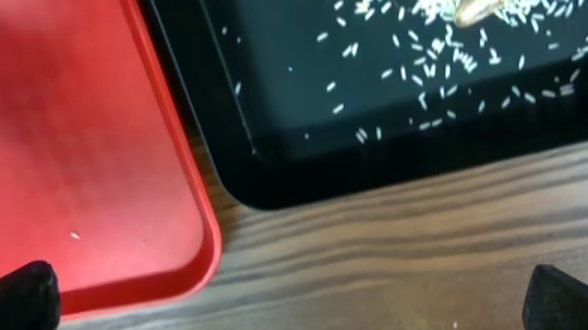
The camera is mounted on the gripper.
Q1. distance left right from fingers to the red tray at pixel (3, 155)? Answer in cm. Positive means right.
A1. -18.1

Q2. Is the gripper going to be short of the black tray at pixel (237, 35) even after moving 40 cm in the direction it points?
A2. No

Q3. how far is the red tray at pixel (3, 155) in front of gripper along the direction its pointing
Answer in cm.
A3. 19.0

